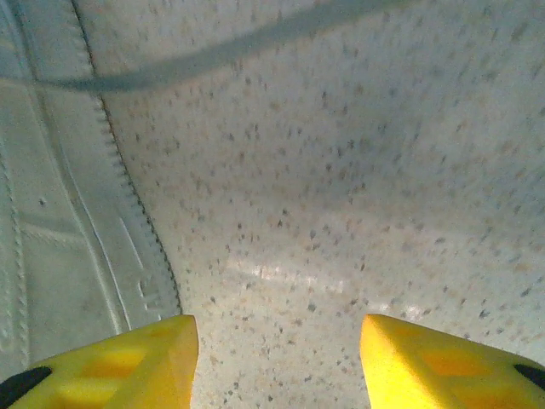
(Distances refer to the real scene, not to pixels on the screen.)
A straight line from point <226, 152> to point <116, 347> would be 0.085 m long.
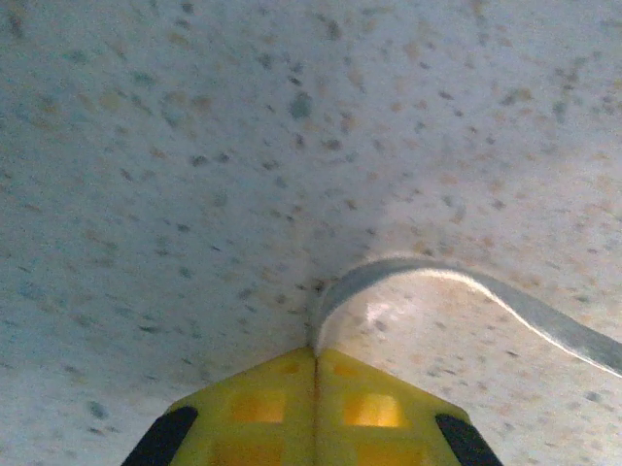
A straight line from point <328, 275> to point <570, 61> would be 0.066 m long.
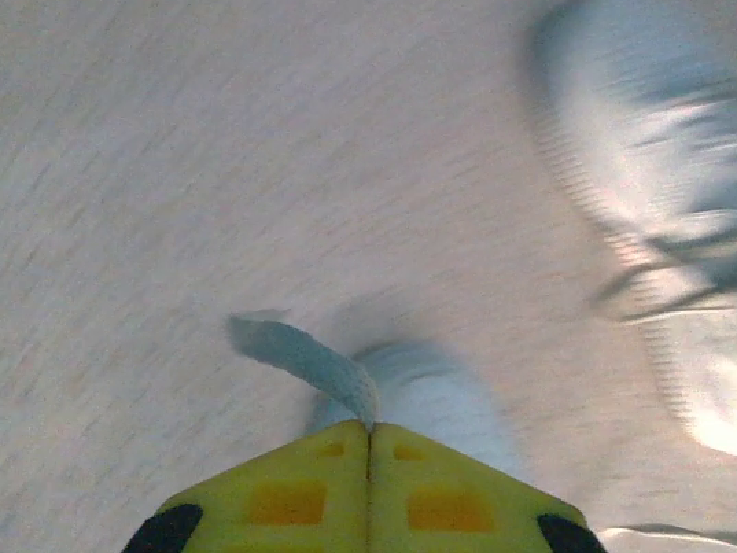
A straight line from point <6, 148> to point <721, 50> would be 0.436 m long.
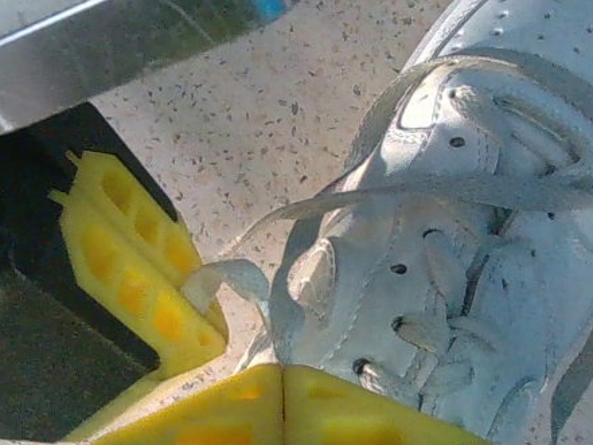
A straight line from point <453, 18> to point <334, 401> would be 0.137 m long.
